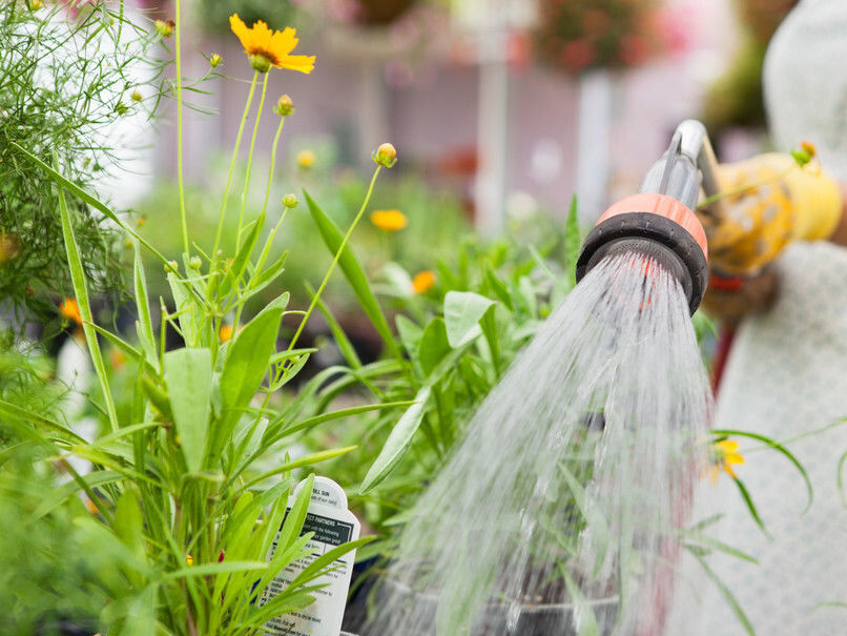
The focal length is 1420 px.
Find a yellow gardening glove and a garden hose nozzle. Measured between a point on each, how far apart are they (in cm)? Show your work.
Yellow gardening glove: at (767, 211), depth: about 103.8 cm
Garden hose nozzle: at (663, 213), depth: about 68.7 cm
Offset across the image: about 11.4 cm
Depth offset = 103.8 - 68.7 = 35.1 cm
Total distance = sqrt(offset across the image^2 + depth offset^2) = sqrt(11.4^2 + 35.1^2) = 36.9 cm
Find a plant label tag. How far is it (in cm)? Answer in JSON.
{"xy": [334, 581], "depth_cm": 69.7}
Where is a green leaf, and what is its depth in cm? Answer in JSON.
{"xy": [85, 307], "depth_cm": 67.8}
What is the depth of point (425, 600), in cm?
79.9
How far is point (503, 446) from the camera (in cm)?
74.2
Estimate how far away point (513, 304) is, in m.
0.922
